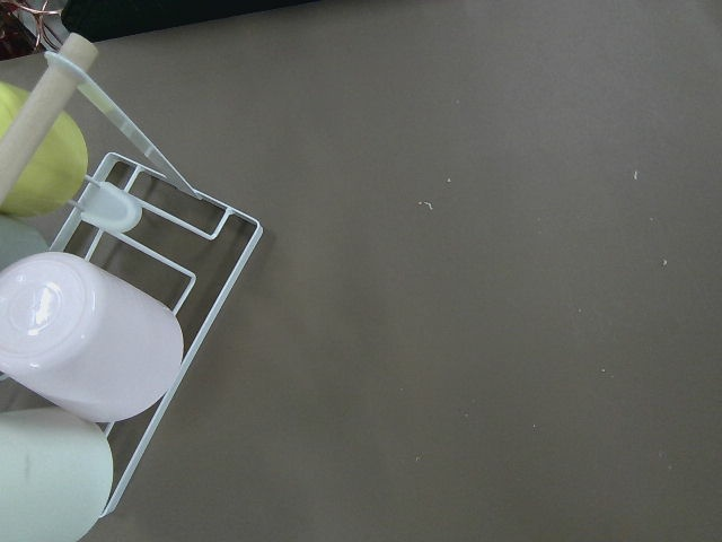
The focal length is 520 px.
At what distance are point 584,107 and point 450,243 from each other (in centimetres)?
15.9

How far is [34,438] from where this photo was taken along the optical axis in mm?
245

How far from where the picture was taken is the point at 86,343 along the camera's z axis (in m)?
0.227

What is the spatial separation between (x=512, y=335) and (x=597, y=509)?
0.131m

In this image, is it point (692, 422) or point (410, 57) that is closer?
point (692, 422)

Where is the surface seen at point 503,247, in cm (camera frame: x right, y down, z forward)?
(10.8, -2.0, 39.8)

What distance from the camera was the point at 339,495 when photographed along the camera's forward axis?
36.3 cm

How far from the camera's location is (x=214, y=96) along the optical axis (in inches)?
16.55

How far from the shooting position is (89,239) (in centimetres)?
39.2

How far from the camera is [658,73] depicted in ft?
1.405

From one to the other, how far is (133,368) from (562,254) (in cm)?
30.5

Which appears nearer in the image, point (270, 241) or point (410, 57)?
point (270, 241)

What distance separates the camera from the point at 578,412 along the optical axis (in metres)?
0.375

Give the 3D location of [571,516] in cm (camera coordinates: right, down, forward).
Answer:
(14.5, 16.7, 36.1)

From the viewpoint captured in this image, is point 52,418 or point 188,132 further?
point 188,132

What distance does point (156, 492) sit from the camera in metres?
0.361

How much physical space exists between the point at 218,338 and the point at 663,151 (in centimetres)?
37.4

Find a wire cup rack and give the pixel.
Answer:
(168, 262)
